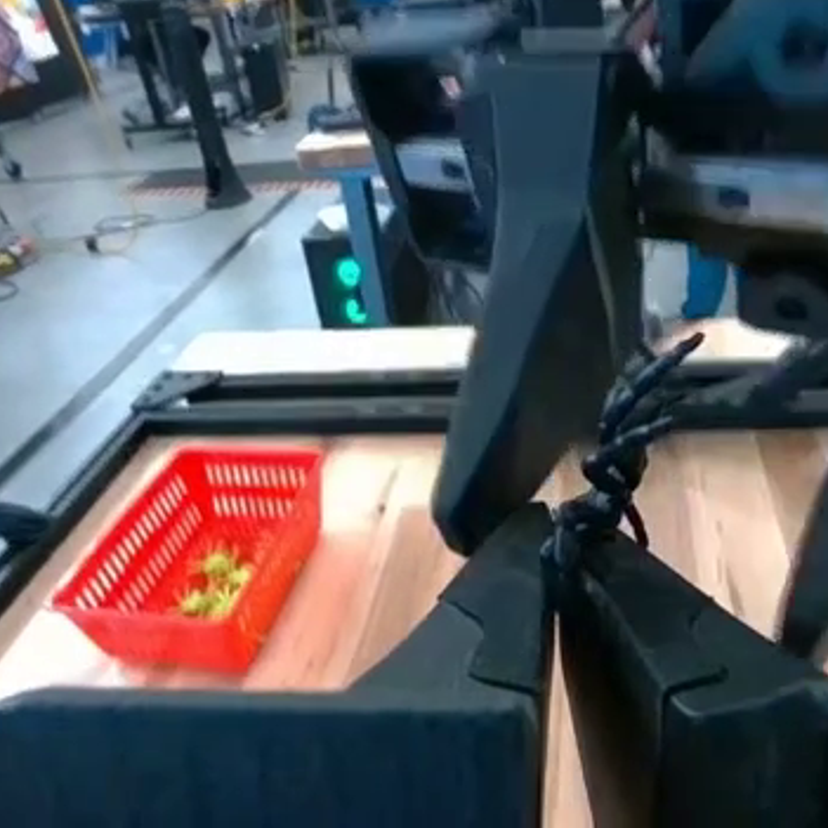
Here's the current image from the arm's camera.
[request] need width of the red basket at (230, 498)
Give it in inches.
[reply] Close to 6.4 inches.
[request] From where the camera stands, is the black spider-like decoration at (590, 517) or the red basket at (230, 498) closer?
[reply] The black spider-like decoration is closest.
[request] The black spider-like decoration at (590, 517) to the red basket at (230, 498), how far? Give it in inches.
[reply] It's about 19.2 inches.
